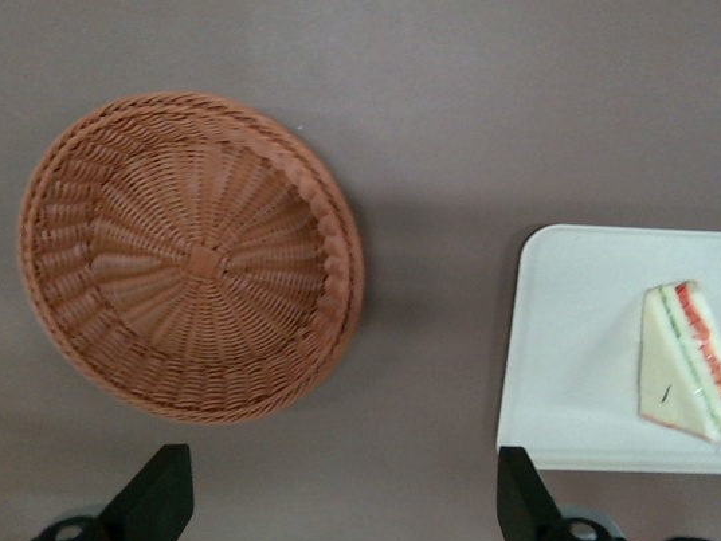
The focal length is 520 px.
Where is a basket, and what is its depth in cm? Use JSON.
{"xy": [191, 259], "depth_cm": 48.2}
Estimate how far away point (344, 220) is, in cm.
42.6
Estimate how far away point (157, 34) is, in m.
0.436
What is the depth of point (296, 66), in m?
0.444
